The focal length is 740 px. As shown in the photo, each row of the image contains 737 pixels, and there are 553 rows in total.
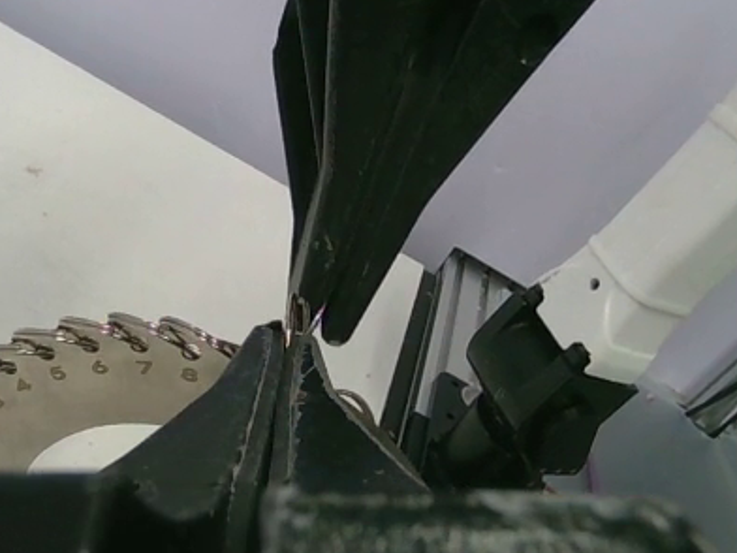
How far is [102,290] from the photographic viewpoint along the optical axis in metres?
0.487

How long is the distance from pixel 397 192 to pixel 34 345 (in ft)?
0.283

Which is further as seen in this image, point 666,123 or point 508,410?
point 666,123

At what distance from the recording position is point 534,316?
44.1 cm

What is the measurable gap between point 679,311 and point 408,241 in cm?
39.4

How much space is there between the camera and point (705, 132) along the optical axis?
1.259ft

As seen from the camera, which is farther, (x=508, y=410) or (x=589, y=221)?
(x=589, y=221)

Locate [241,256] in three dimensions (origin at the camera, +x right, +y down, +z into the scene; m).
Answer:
(-0.103, -0.016, 0.591)

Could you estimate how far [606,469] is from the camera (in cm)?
62.5

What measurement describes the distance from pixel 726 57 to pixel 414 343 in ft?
1.158

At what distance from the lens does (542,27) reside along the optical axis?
0.136 metres

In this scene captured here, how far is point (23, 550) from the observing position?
31mm

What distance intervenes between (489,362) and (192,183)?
0.320 metres

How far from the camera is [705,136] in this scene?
383 mm

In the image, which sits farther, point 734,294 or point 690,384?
point 690,384

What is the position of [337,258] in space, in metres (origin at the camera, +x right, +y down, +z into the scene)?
(-0.007, -0.004, 0.159)

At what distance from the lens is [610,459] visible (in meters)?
0.638

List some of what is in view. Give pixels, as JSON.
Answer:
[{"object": "keyring", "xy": [70, 363]}]
